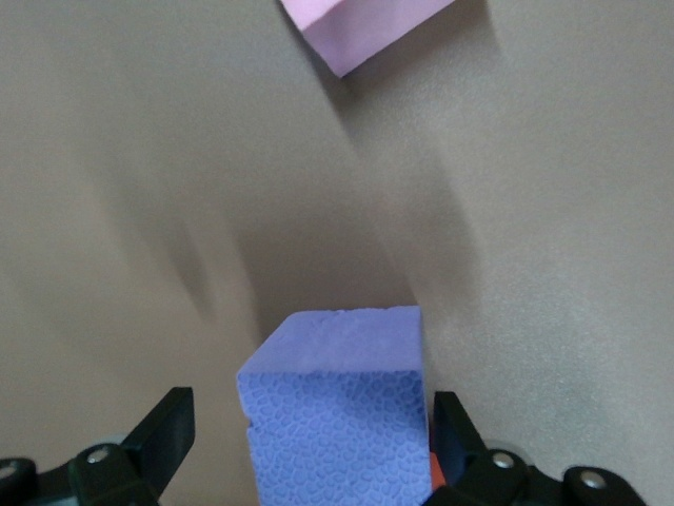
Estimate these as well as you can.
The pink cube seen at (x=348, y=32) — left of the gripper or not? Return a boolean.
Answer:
False
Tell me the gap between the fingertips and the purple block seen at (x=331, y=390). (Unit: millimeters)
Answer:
44mm
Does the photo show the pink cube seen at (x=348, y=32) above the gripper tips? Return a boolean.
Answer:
True
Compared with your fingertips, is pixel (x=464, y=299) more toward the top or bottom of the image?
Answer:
Top
